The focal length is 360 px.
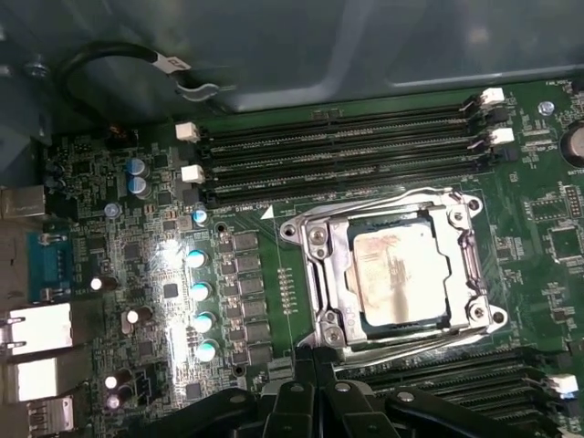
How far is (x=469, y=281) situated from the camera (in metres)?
0.17

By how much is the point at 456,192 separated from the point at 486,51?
65mm

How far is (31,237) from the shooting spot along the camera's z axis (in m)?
0.16

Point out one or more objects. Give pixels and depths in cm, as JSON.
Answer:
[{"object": "silvery cpu cover", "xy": [319, 275], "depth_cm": 16.9}]

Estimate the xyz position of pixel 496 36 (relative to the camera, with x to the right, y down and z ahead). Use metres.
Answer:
(0.088, -0.080, 0.152)

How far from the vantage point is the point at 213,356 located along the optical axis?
6.20 inches

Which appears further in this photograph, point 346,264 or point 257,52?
point 346,264

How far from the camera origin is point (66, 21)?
111mm

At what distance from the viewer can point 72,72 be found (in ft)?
0.40

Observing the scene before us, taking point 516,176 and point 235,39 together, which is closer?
point 235,39

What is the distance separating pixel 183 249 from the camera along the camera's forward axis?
0.17 meters

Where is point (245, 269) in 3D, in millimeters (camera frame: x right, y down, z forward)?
(-20, 21, 165)

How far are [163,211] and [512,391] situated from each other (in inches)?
7.28

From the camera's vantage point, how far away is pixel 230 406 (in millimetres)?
102

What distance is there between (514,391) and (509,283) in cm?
5.0

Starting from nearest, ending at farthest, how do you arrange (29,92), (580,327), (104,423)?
(29,92) < (104,423) < (580,327)

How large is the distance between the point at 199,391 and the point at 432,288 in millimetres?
116

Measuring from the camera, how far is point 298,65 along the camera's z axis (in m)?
0.16
